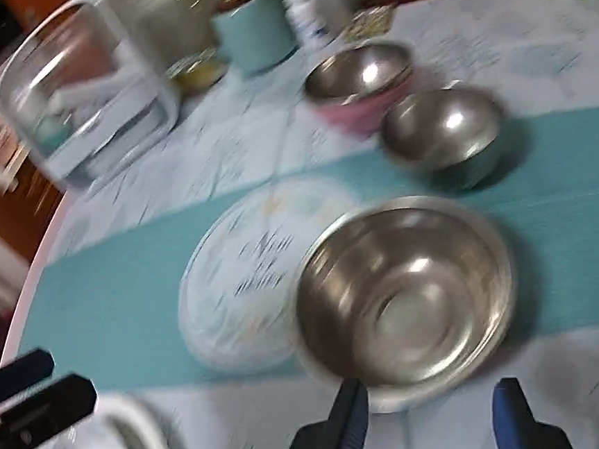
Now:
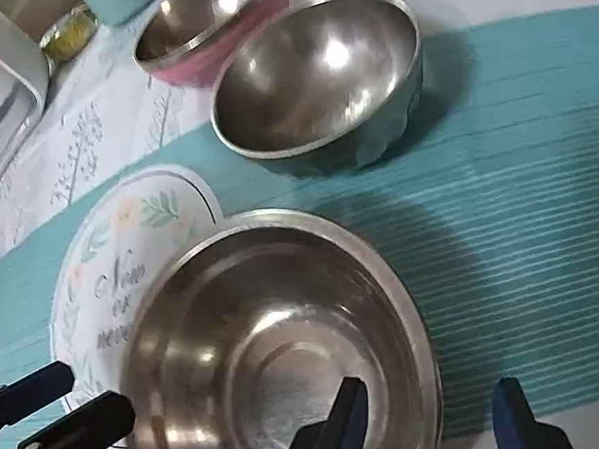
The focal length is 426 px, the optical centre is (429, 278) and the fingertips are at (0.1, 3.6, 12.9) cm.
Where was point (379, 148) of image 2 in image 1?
[476, 178]
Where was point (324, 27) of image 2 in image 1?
[448, 103]
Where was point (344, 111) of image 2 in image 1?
[457, 155]
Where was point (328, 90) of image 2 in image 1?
[447, 142]
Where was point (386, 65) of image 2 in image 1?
[484, 132]
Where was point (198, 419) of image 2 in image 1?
[338, 330]
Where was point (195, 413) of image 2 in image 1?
[337, 325]
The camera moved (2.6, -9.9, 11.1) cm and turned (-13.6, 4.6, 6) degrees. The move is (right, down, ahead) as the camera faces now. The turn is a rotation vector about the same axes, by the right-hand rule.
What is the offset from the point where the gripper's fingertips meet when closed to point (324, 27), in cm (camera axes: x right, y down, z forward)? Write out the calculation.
Match in image 1: (448, 103)
Lens distortion: too large to triangulate
Depth by eye ≈ 19.7 cm
Right of the camera ≈ -5.7 cm
Down from the camera ≈ -13.7 cm
From the fingertips = (right, down, depth) - fingertips = (-5.7, -13.7, 19.7) - (0.1, 3.6, 12.9) = (-5.8, -17.3, 6.8) cm
Between the fingers? no
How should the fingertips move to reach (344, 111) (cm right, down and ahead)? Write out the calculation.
Match in image 1: (457, 155)
Lens distortion: large, but it mostly cancels out here
With the camera's turn undone = (457, 155) rotated by (13.6, -4.6, -6) degrees = (404, 35)
Parallax in y = 35 - 111 = -76 px
Pixels from centre = 35 - 278 = -243 px
Depth = (focal length × move down - pixels from centre × move ahead) / parallax = (426 × (-9.9) - (-243) × 11.1) / (-76) = (-4217.4 - (-2697.3)) / (-76) = -1520.1 / (-76) = 20.0 cm
Right of the camera ≈ -4.3 cm
Down from the camera ≈ -8.5 cm
From the fingertips = (right, down, depth) - fingertips = (-4.3, -8.5, 20.0) - (0.1, 3.6, 12.9) = (-4.4, -12.1, 7.1) cm
Between the fingers? no
